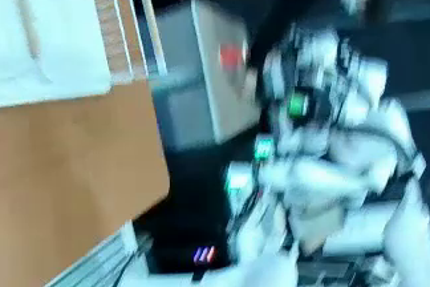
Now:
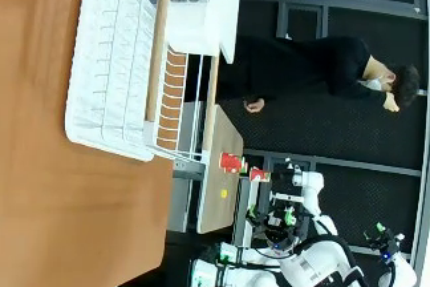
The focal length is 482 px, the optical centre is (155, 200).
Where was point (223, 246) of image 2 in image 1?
[258, 139]
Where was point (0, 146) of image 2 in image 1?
out of view
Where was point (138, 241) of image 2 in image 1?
[126, 179]
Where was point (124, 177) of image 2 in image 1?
[76, 119]
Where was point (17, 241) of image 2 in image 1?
out of view
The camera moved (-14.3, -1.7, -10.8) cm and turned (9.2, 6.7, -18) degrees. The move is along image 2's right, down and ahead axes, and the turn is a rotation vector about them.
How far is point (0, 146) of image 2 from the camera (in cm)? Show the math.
Same point in image 1: out of view, so can't triangulate
Depth ≈ 54.0 cm
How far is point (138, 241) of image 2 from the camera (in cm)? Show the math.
Same point in image 1: (126, 179)
Lens distortion: small
Without the rotation = (126, 179) rotated by (-9.2, -6.7, 18) degrees = (65, 239)
Parallax in x = 65 − 138 = -73 px
Pixels from centre = 65 − 155 = -90 px
Depth = (focal length × move right − pixels from centre × move ahead) ÷ parallax = (482 × (-14.3) − (-90) × (-10.8)) ÷ (-73) = (-6892.6 − 972) ÷ (-73) = -7864.6 ÷ (-73) = 107.7 cm
